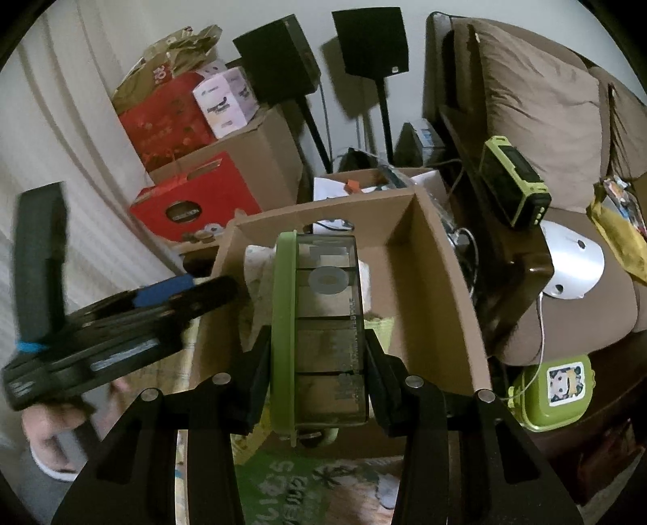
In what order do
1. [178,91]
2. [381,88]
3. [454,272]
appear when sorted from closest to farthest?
[454,272] → [178,91] → [381,88]

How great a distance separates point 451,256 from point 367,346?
0.135m

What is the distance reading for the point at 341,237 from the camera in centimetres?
12.5

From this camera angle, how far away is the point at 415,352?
0.765 ft

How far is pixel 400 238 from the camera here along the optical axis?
301mm

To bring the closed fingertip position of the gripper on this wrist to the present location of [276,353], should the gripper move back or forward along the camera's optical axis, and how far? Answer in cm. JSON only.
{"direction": "back", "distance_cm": 3.1}

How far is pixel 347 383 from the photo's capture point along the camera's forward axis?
9.4cm

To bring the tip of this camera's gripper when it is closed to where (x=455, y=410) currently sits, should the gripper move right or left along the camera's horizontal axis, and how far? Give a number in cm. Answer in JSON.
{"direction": "right", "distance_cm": 4.3}

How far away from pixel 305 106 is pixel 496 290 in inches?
25.58

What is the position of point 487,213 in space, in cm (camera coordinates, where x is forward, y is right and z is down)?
(34.6, 29.2, -9.5)

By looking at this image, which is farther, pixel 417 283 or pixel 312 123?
pixel 312 123

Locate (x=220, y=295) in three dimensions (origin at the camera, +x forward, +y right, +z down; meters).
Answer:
(0.151, -0.061, 0.017)

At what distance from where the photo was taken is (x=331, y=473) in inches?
5.01

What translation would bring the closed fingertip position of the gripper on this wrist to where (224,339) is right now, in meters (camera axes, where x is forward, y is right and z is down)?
(0.101, -0.093, 0.034)

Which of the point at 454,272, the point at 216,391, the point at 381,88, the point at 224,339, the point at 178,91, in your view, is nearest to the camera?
the point at 216,391

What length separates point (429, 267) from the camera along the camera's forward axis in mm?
230

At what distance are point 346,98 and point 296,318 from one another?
89.2 cm

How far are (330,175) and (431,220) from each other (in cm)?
46.3

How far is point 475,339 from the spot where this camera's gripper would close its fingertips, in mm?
114

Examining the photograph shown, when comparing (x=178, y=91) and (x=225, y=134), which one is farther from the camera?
(x=225, y=134)

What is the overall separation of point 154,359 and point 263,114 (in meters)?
0.618

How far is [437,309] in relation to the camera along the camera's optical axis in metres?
0.212

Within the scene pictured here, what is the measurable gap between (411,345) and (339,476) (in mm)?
154

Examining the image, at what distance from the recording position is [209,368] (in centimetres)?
19.9

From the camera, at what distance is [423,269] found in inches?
9.93

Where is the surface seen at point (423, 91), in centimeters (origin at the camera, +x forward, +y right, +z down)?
(66.0, 38.0, -63.0)

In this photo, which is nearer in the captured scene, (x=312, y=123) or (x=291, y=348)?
(x=291, y=348)
